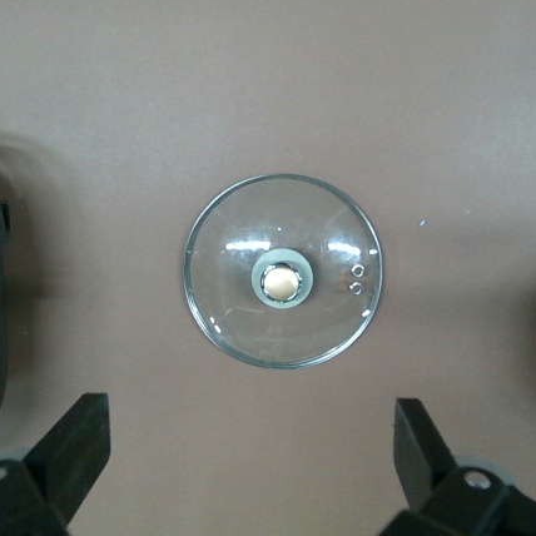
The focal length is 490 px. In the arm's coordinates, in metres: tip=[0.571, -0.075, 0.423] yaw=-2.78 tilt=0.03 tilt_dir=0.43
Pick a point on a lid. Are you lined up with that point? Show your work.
Lid: pixel (283, 257)
Going straight down, the gripper lands at: (285, 267)
Offset right in the image ≈ -0.003 m
Offset up in the image ≈ 0.009 m
Image right, in the arm's axes = (cos(yaw), sin(yaw)) = (cos(-2.78), sin(-2.78)) = (-0.935, -0.354)
Image up, in the arm's axes = (-sin(yaw), cos(yaw)) = (0.354, -0.935)
Move = offset right × image right + offset up × image up = -0.003 × (-0.935, -0.354) + 0.009 × (0.354, -0.935) = (0.006, -0.007) m
Goal = tip + move = (0.571, -0.075) + (0.006, -0.007) = (0.577, -0.082) m
Length of the move = √(0.006² + (-0.007)²) = 0.009 m
Lined up (within 0.02 m)? 0.009 < 0.02, so yes
